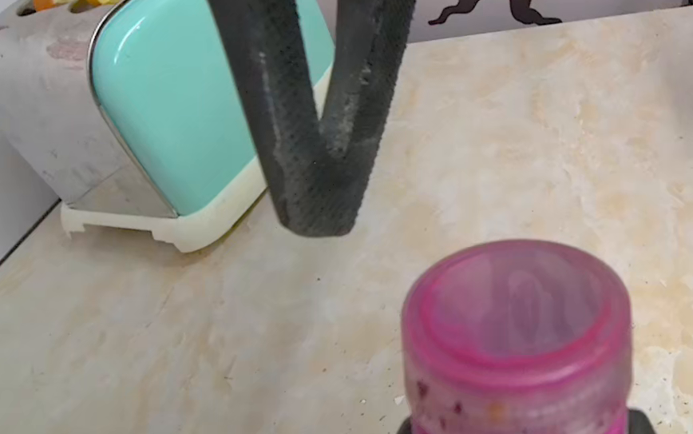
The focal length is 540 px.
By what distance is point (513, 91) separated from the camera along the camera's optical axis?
54.0 cm

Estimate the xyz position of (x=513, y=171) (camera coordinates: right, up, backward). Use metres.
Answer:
(0.148, 0.037, -0.457)

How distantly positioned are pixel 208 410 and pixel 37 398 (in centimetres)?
14.6

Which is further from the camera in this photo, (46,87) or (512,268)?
(46,87)

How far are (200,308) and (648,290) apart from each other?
1.142ft

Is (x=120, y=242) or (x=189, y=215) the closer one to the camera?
(x=189, y=215)

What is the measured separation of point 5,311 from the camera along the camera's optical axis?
59.0cm

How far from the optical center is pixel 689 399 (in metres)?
0.277

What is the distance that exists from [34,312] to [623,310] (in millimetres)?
581

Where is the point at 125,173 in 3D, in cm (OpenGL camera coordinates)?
(-16.5, 3.8, -50.8)

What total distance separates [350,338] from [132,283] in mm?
229

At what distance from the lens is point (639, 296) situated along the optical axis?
0.328 metres

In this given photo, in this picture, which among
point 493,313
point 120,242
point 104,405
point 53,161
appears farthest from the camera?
point 120,242

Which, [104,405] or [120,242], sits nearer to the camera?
[104,405]

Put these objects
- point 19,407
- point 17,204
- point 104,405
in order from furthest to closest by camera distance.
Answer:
1. point 17,204
2. point 19,407
3. point 104,405

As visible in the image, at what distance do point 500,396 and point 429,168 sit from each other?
44.9 cm

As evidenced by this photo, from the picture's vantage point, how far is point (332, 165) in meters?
0.100

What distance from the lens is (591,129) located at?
1.487ft

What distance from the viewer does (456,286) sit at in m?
0.080

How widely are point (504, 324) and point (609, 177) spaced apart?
39.1 centimetres

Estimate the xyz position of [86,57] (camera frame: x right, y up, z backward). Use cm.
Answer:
(-17.6, 11.1, -45.2)

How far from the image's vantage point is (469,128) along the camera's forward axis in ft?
1.724

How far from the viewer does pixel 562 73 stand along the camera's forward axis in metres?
0.529
